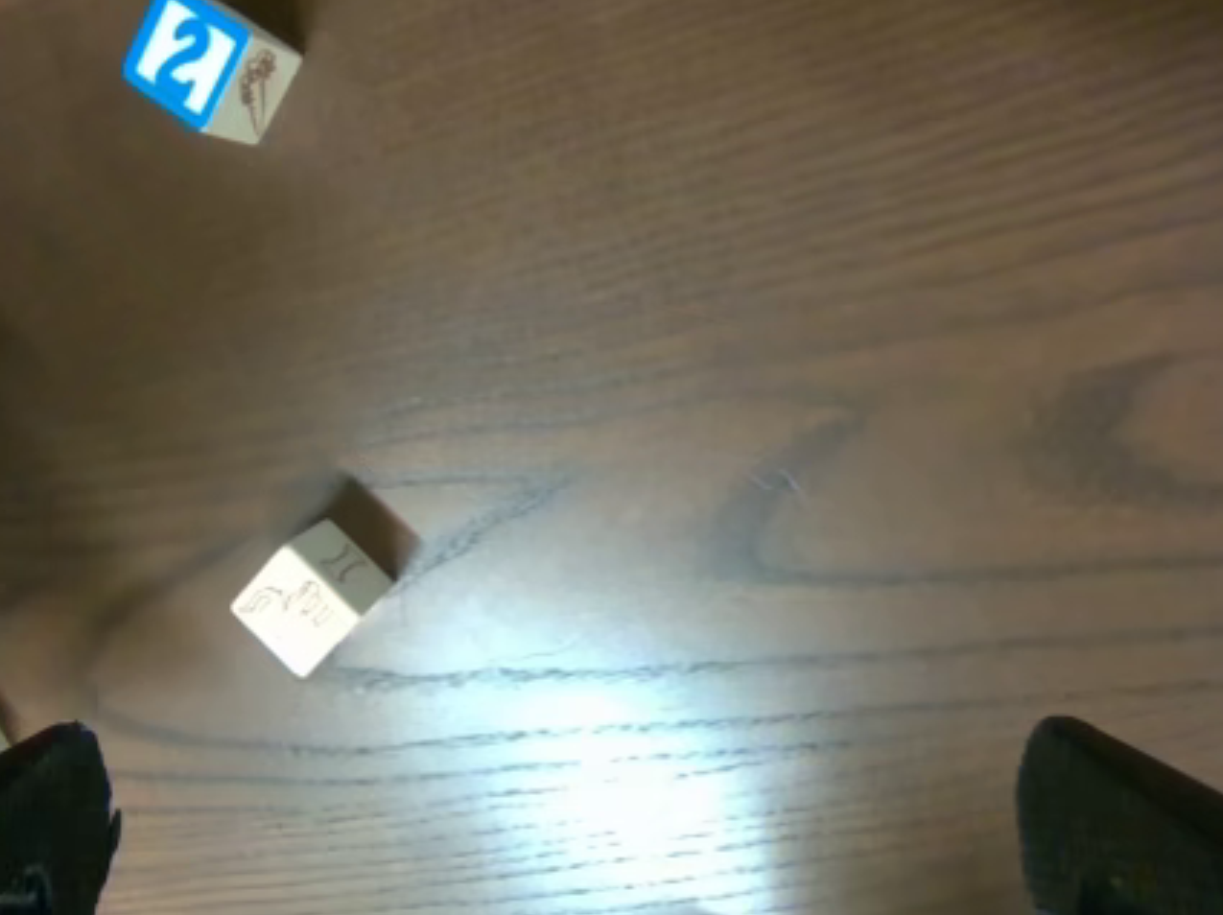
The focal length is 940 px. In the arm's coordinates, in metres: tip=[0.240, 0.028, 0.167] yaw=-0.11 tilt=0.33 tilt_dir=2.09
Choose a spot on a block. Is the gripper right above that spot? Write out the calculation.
Block: at (208, 64)
Going straight down, the gripper lands at: (679, 472)
Gap right in the picture ≈ -0.124 m
Gap up in the picture ≈ 0.111 m
Picture right, in the arm's axes = (cos(yaw), sin(yaw)) = (cos(-0.11), sin(-0.11)) = (0.994, -0.110)
Picture up, in the arm's axes = (-sin(yaw), cos(yaw)) = (0.110, 0.994)
Move = gap right × picture right + gap up × picture up = -0.124 × (0.994, -0.110) + 0.111 × (0.110, 0.994) = (-0.111, 0.124) m
Goal = tip + move = (0.240, 0.028) + (-0.111, 0.124) = (0.129, 0.152) m
Distance to move = √((-0.111)² + 0.124²) = 0.166 m
Lined up (within 0.02 m)? 0.166 ≥ 0.02, so no
